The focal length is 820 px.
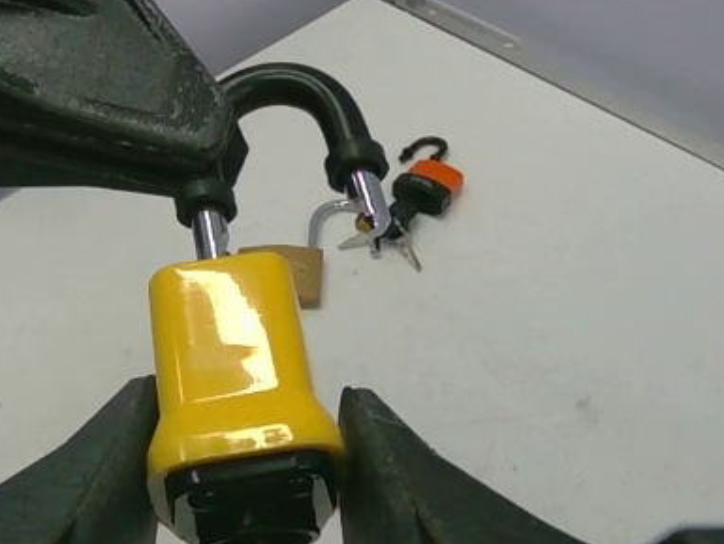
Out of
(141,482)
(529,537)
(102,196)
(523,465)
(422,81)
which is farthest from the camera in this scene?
(422,81)

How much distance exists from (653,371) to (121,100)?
499mm

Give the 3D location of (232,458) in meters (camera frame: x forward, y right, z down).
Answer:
(0.109, -0.018, 0.025)

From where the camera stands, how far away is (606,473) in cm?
51.7

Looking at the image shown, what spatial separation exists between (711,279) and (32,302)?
510 millimetres

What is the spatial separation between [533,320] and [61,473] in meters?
0.527

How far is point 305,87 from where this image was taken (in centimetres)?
15.1

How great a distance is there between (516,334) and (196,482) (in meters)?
0.500

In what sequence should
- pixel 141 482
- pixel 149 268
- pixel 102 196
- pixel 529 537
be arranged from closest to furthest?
pixel 529 537, pixel 141 482, pixel 149 268, pixel 102 196

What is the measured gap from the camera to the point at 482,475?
1.695 feet

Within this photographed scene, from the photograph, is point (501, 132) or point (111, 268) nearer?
point (111, 268)

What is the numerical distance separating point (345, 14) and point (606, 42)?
0.881 ft

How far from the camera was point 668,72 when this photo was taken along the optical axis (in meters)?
0.733

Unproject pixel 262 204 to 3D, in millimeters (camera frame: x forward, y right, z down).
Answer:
(686, -85, -57)

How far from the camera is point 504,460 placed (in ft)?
1.720

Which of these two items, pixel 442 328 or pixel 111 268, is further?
pixel 111 268

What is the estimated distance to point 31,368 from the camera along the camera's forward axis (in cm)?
57.8

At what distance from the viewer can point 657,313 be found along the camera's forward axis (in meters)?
0.599

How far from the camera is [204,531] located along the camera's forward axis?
4.44 inches

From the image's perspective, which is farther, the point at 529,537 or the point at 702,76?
the point at 702,76

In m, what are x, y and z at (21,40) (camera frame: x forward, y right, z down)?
(0.137, -0.059, -0.040)

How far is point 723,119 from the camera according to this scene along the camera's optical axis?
0.720 metres

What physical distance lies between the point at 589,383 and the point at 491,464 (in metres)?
0.092
